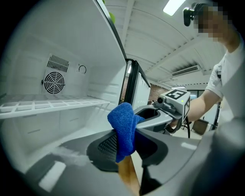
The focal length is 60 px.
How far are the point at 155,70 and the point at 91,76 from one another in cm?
347.4

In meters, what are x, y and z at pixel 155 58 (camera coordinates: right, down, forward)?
(1.331, -1.779, 2.015)

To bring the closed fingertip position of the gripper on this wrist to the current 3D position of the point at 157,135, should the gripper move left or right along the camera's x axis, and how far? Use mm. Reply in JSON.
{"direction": "right", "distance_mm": 40}

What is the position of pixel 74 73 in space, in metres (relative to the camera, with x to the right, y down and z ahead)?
(-0.234, -0.123, 0.208)

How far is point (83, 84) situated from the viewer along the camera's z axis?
0.271 m

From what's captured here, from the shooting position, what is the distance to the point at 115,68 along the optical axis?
256 mm

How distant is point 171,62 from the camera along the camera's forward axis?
1797 millimetres

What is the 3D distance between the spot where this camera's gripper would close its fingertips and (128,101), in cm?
16.0

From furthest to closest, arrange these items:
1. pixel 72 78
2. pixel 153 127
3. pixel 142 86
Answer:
pixel 142 86
pixel 72 78
pixel 153 127

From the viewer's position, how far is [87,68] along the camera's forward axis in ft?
0.872

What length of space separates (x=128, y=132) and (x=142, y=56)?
9.544 ft

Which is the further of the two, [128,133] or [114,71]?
[114,71]

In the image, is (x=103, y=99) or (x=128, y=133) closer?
(x=128, y=133)

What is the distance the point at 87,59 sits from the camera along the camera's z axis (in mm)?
222

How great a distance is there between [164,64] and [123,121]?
10.577ft

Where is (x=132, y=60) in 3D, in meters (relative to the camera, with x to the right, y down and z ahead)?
(0.037, -0.185, 0.242)

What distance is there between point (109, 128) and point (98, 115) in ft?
0.293

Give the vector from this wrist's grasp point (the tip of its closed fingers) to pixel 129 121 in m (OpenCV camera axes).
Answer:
(0.000, -0.016, -0.014)

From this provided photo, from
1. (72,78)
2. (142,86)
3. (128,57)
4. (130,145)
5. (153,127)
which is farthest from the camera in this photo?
(128,57)

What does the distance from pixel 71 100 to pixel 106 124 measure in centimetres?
20.0

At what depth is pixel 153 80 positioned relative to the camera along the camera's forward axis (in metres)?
3.861

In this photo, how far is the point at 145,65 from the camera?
2.808m

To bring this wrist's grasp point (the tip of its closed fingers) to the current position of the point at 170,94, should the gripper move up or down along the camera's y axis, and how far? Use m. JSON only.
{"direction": "up", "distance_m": 0.070}

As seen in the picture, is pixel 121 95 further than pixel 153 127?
Yes

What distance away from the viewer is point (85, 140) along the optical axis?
0.183 feet

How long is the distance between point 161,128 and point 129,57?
10.149 ft

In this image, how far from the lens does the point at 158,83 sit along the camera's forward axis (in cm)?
391.7
